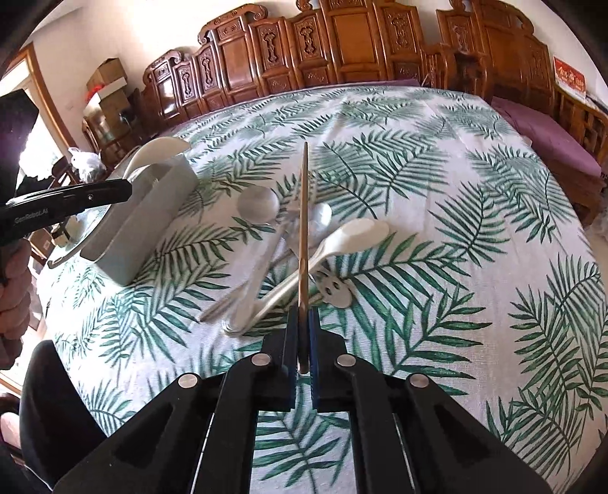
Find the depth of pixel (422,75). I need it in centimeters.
about 77.6cm
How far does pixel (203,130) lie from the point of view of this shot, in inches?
about 21.6in
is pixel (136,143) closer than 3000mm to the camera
yes
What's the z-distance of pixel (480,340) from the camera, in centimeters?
about 11.3cm
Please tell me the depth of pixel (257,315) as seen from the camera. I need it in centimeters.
about 16.3cm
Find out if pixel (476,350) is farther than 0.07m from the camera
yes
